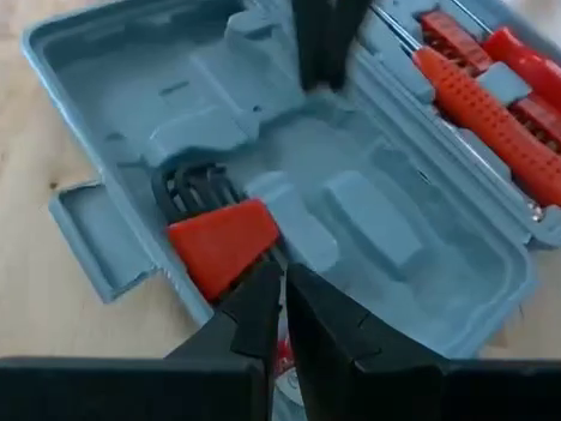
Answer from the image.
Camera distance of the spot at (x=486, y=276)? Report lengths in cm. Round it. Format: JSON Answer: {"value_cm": 17}
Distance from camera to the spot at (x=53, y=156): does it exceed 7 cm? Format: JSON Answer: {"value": true}
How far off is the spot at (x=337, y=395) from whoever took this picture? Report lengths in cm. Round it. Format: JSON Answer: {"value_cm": 6}
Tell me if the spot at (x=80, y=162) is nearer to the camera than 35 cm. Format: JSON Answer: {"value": true}
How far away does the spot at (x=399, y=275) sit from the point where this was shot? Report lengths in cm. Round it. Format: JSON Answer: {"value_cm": 16}
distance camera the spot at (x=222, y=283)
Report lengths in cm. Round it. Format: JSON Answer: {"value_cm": 13}
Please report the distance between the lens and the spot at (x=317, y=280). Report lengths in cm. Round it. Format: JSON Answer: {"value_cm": 9}
